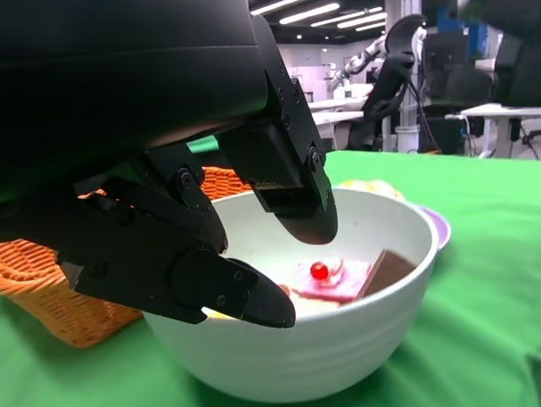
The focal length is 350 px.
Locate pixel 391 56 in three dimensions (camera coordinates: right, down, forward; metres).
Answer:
(0.635, -0.769, 1.819)

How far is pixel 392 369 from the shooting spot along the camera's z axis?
0.228 meters

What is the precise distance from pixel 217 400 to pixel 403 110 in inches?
111.72

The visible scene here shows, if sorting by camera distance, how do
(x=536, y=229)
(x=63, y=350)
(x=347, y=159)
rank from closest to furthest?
(x=63, y=350)
(x=536, y=229)
(x=347, y=159)

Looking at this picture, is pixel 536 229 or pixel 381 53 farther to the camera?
pixel 381 53

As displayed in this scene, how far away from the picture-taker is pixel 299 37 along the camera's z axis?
5.663m

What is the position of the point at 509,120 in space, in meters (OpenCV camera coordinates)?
(1.129, -0.394, 1.621)

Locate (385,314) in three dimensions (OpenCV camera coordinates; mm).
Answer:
(53, 52, 161)

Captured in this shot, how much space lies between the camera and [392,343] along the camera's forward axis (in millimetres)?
180

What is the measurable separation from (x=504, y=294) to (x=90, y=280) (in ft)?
1.063

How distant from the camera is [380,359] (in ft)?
0.599

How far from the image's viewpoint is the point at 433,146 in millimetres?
2849

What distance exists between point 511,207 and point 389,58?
1.590 metres

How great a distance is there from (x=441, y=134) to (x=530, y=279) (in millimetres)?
3091

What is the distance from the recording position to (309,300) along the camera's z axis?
27.1 centimetres

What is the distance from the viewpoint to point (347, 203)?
29.7 centimetres

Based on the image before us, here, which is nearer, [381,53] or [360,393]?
[360,393]

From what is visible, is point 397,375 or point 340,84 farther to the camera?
point 340,84

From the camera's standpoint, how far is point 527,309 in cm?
26.9

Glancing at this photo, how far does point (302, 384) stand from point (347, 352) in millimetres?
28

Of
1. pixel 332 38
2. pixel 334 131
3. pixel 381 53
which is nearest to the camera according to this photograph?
pixel 334 131

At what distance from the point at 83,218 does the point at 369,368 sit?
6.40 inches

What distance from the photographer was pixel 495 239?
0.382m
